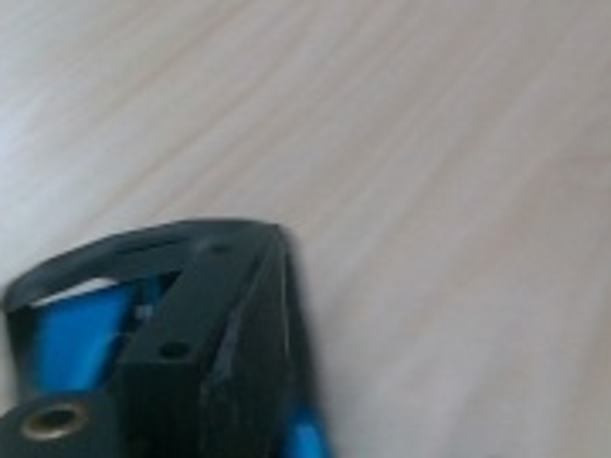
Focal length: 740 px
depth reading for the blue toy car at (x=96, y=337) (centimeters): 17.2
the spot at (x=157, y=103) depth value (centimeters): 26.9
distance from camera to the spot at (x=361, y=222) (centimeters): 22.5
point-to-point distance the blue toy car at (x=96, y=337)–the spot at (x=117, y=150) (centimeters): 9.8
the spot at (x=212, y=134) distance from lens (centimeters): 25.7
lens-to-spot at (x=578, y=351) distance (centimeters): 19.0
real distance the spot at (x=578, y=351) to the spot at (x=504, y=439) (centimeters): 3.4
